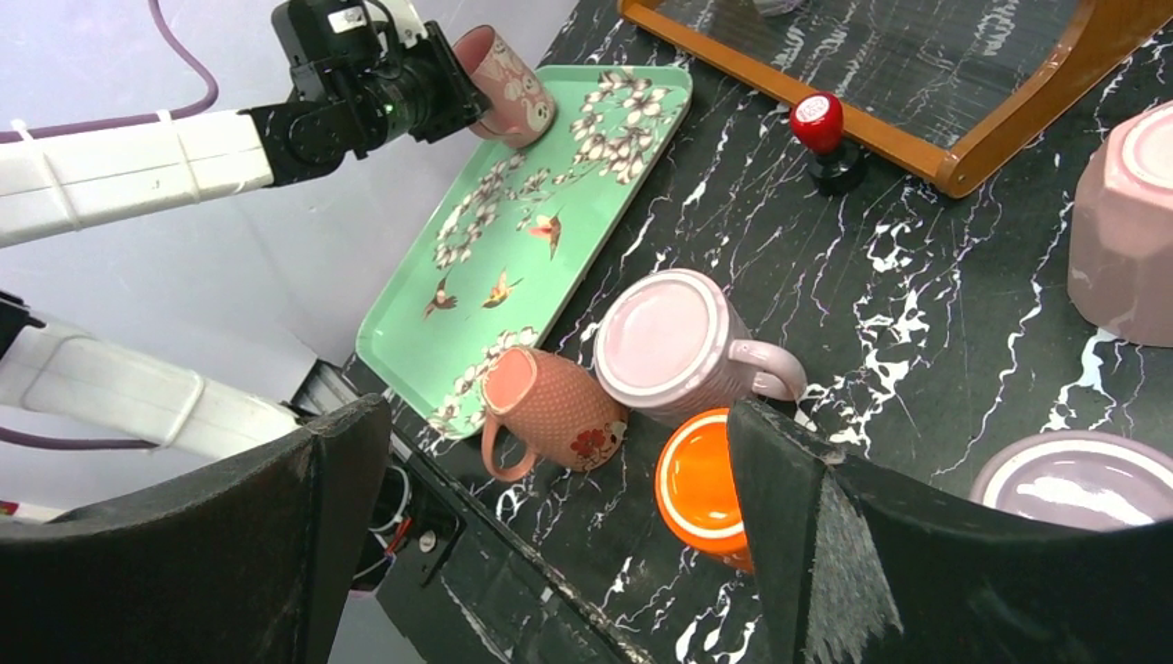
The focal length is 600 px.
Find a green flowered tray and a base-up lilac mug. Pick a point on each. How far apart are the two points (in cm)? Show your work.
Green flowered tray: at (486, 277), depth ≈ 67.9 cm
Base-up lilac mug: at (682, 360), depth ≈ 38.0 cm
Offset in the image plane ≈ 19.3 cm
Depth offset = 67.9 - 38.0 = 29.9 cm
Distance = √(offset in the image plane² + depth offset²) = √(19.3² + 29.9²) = 35.6 cm
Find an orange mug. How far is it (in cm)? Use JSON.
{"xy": [548, 401], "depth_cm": 43.1}
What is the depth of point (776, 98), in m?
0.522
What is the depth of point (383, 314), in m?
0.770
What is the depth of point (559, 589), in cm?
46.6
